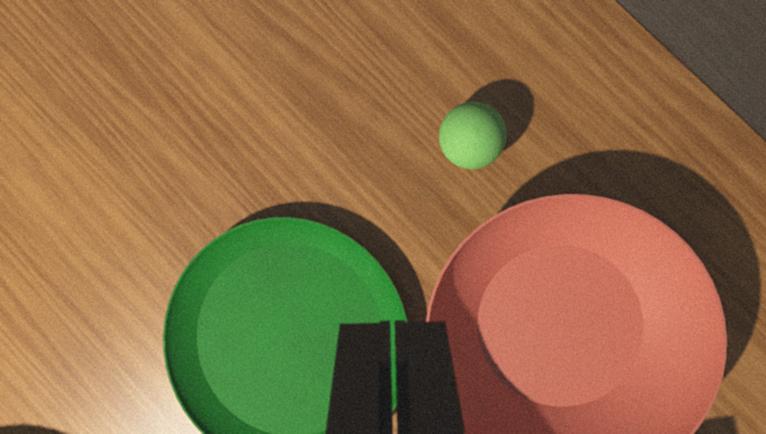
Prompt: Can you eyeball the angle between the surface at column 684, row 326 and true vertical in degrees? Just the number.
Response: 40

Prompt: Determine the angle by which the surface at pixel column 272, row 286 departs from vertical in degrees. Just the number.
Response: 90

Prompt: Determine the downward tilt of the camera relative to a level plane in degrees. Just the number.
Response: 83

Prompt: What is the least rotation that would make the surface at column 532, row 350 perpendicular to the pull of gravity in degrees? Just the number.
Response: 0

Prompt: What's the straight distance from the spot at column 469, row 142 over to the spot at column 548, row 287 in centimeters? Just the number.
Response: 10.5

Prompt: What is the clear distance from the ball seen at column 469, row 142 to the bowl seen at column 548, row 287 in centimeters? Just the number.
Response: 3.2

